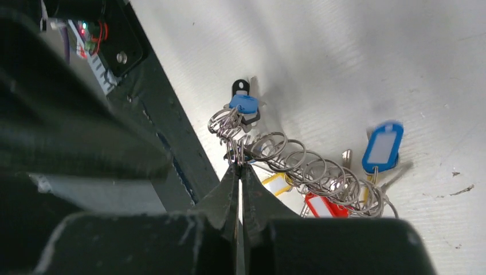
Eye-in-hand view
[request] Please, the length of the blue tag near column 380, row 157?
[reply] 4.4 centimeters
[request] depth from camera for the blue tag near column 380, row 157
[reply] 21.6 centimeters
